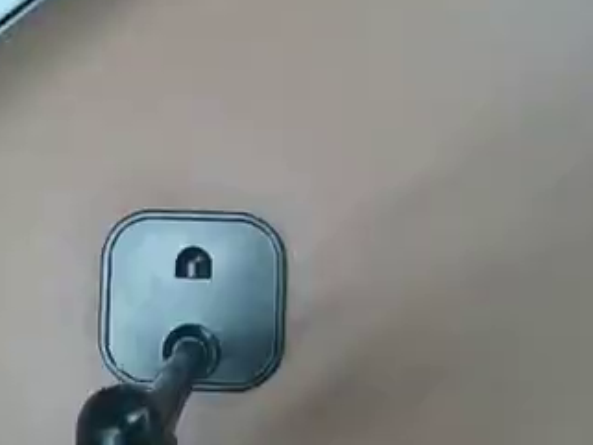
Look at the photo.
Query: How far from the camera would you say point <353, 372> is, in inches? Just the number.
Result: 20
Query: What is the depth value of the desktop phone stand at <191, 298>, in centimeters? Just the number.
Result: 47
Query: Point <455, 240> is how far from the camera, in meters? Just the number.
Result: 0.51
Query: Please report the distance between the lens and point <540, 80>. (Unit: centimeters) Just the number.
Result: 54
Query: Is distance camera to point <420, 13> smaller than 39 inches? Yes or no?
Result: yes
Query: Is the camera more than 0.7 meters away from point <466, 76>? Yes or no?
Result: no
